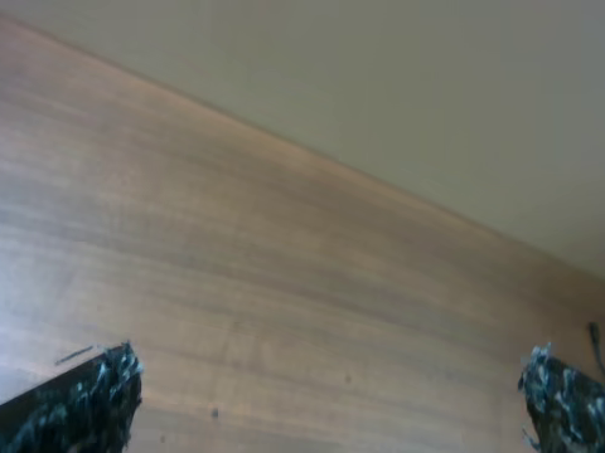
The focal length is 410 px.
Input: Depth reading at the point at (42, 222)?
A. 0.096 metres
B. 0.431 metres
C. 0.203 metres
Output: B.
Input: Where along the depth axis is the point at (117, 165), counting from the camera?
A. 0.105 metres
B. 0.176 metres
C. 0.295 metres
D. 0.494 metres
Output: D.
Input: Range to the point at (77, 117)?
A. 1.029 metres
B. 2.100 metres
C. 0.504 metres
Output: C.
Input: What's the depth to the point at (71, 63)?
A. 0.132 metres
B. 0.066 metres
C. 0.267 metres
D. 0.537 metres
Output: D.
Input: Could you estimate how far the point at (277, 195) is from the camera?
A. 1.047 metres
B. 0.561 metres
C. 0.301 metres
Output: B.
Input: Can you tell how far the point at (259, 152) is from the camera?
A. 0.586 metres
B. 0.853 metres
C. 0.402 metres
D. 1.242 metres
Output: A.
